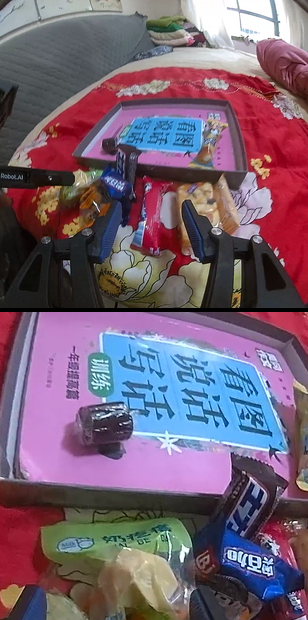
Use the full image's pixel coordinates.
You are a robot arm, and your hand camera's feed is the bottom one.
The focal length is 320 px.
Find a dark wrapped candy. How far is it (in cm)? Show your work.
Position in the image: (103, 422)
Opposite edges: (77, 430), (132, 420)
Apparent size = √((132 − 77)² + (430 − 420)²) = 56 px
True size ≈ 3.5 cm
Depth = focal length × true size ÷ apparent size = 320 × 3.5 ÷ 56 = 20.0 cm
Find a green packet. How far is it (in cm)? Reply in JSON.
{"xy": [112, 541], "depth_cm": 15.8}
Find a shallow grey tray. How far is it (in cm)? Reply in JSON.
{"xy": [9, 424], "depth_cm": 17.8}
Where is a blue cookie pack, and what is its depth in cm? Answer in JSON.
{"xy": [247, 564], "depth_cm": 15.5}
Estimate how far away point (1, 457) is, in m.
0.156
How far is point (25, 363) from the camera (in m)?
0.214
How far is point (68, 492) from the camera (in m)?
0.163
